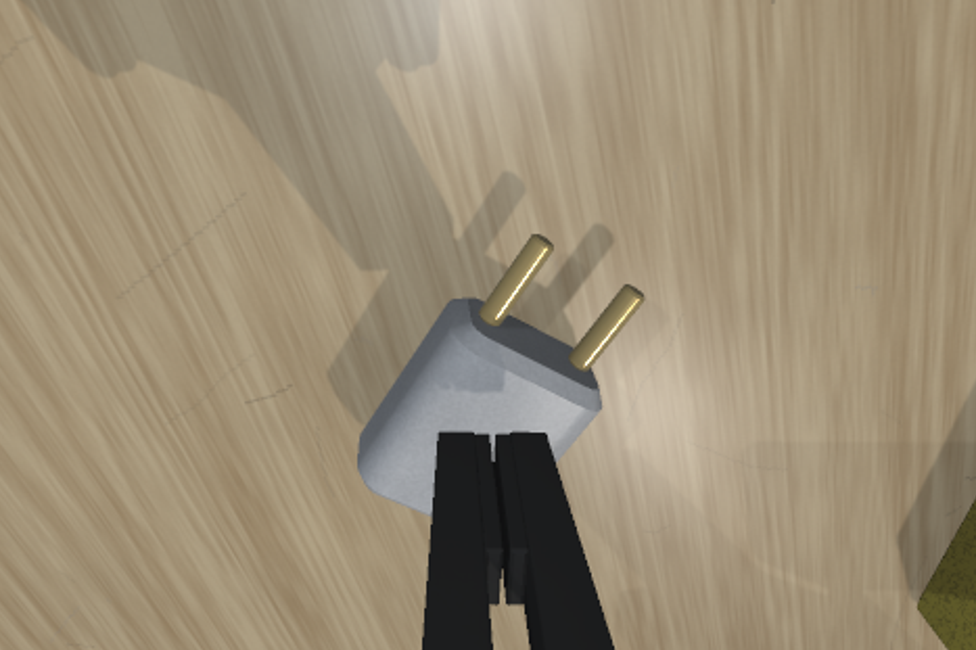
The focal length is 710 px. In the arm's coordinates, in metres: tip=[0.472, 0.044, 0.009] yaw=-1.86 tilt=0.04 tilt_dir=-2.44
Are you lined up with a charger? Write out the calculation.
Charger: pixel (485, 383)
Going straight down, the gripper lands at: (483, 411)
Gap right in the image ~ -0.001 m
Gap up in the image ~ 0.006 m
Image right, in the arm's axes = (cos(yaw), sin(yaw)) = (cos(-1.86), sin(-1.86)) = (-0.285, -0.958)
Image up, in the arm's axes = (-sin(yaw), cos(yaw)) = (0.958, -0.285)
Move = gap right * image right + gap up * image up = -0.001 * (-0.285, -0.958) + 0.006 * (0.958, -0.285) = (0.006, -0.001) m
Target = tip + move = (0.472, 0.044) + (0.006, -0.001) = (0.478, 0.043) m
Length of the move = sqrt(0.006**2 + (-0.001)**2) = 0.006 m
Lined up (within 0.02 m)? 0.006 < 0.02, so yes
